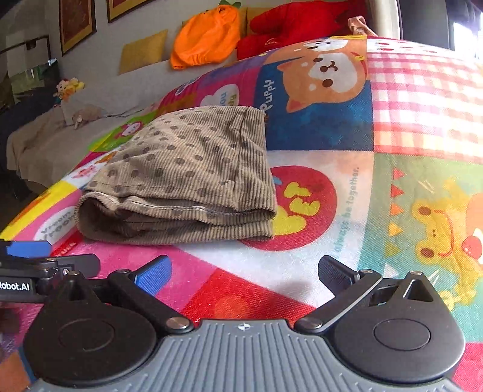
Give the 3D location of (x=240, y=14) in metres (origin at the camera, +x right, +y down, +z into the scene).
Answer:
(-0.020, -0.931, 0.817)

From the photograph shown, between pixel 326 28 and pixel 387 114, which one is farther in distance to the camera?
pixel 326 28

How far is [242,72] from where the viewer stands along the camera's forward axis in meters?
0.393

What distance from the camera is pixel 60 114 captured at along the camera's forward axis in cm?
136.1

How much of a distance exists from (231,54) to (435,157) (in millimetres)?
933

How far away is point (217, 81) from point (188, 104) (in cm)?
9.1

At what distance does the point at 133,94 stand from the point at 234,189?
1304 millimetres

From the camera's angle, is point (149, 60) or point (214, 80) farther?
point (149, 60)

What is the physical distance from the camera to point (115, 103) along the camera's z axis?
119.9cm

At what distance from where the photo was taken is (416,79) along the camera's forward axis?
202mm

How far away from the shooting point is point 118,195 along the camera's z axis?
190mm

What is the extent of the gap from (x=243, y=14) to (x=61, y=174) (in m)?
1.145

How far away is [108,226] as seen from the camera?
19.1cm

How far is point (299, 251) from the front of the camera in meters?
0.177

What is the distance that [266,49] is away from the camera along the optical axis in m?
0.668

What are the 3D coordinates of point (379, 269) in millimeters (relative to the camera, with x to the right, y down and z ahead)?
(104, 50, 147)

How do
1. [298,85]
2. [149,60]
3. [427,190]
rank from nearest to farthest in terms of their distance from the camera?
[427,190]
[298,85]
[149,60]
